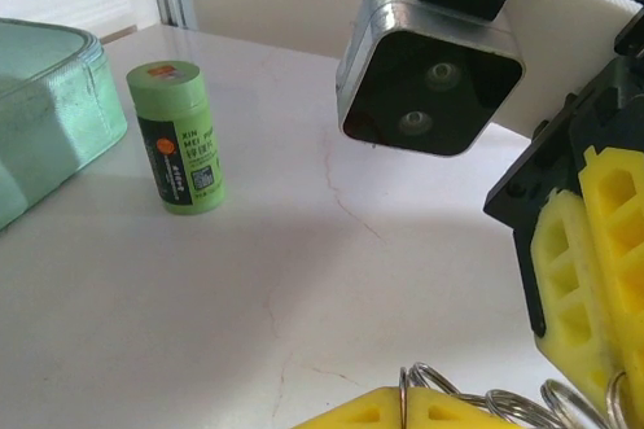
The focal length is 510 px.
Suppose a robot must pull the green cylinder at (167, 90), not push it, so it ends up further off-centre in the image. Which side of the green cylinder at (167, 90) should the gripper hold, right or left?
left
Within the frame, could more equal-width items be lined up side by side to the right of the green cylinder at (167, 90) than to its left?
yes
